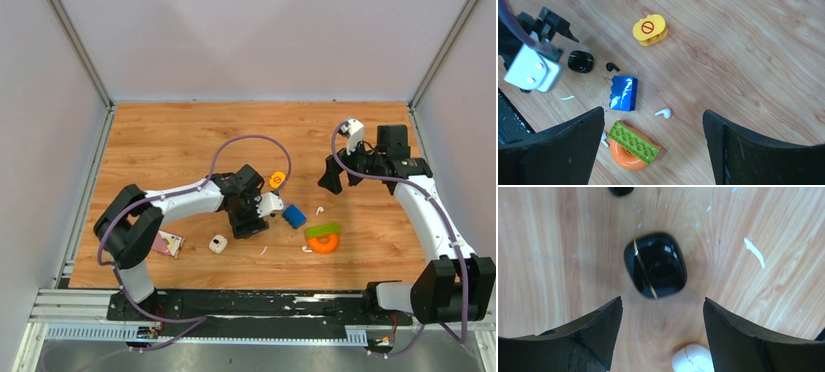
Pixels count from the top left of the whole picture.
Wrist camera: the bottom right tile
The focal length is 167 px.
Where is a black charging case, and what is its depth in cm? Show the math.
Location: (655, 265)
Edges: (645, 235), (665, 296)
Size in the image = √((665 − 645)² + (296 − 235)²) = 64 px
Physical size ≈ 5.0 cm
Depth = focal length × physical size ÷ size in the image = 167 × 5.0 ÷ 64 = 13.0 cm
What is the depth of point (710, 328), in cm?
12.3
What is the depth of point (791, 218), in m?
0.128
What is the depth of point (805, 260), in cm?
14.4
